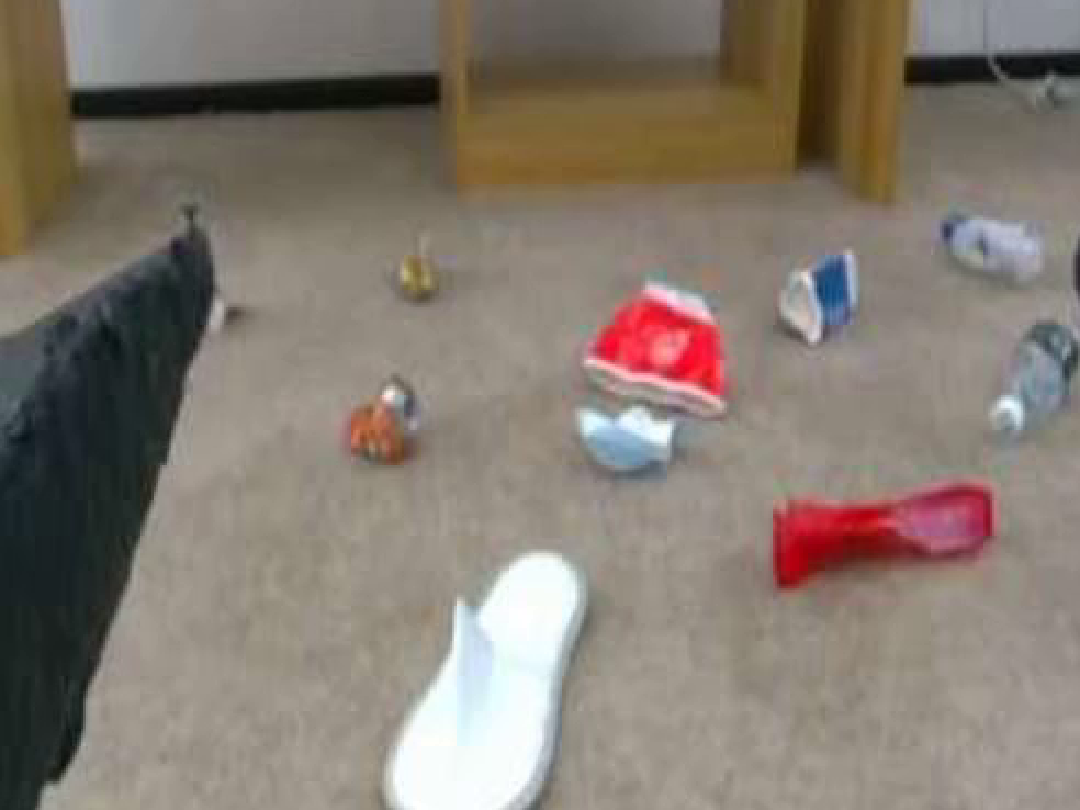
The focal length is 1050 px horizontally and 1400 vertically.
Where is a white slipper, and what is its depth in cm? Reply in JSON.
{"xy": [470, 758], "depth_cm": 69.5}
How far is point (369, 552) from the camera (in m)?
0.933
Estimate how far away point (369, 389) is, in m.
1.168
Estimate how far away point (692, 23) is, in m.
2.179
